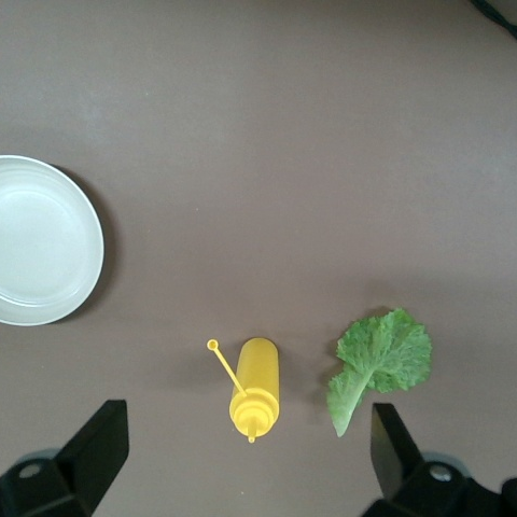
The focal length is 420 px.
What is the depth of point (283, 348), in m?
0.530
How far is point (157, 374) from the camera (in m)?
0.533
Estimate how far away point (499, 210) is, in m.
0.502
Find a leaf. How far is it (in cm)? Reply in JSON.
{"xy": [383, 350], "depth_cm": 50.7}
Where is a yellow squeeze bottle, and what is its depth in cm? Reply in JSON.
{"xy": [254, 403], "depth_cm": 38.3}
